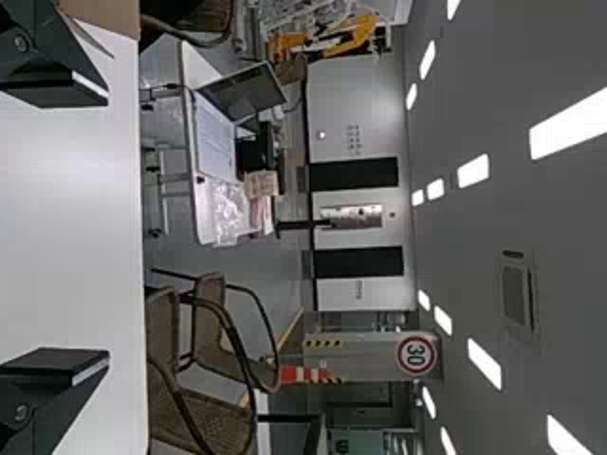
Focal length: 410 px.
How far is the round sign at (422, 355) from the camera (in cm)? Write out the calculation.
Physical size ≈ 45.2 cm
Edge pixels: (397, 355), (437, 355)
Apparent size = 437 - 397 = 40 px
Distance = focal length * physical size / apparent size = 410 * 45.2 / 40 = 463.3 cm
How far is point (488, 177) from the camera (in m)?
4.451
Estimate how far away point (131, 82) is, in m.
0.659
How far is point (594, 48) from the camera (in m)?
2.597
